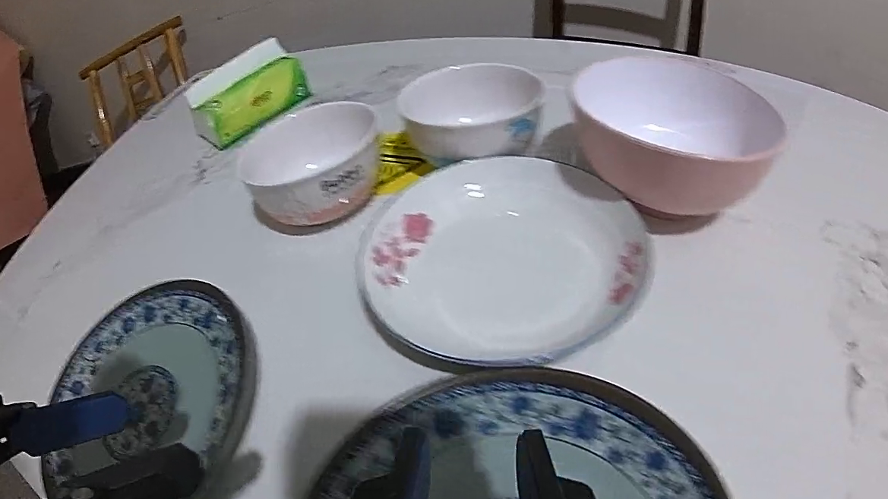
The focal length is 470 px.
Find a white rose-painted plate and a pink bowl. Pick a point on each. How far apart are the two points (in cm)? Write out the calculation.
White rose-painted plate: pixel (501, 260), depth ≈ 29.5 cm
Pink bowl: pixel (674, 133), depth ≈ 33.2 cm
Gap in the image plane ≈ 18.5 cm
Depth gap = 33.2 - 29.5 = 3.7 cm
Straight-line distance = √(gap in the image plane² + depth gap²) = √(18.5² + 3.7²) = 18.9 cm
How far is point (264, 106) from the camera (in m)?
0.47
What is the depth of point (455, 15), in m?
1.03
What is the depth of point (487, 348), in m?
0.25
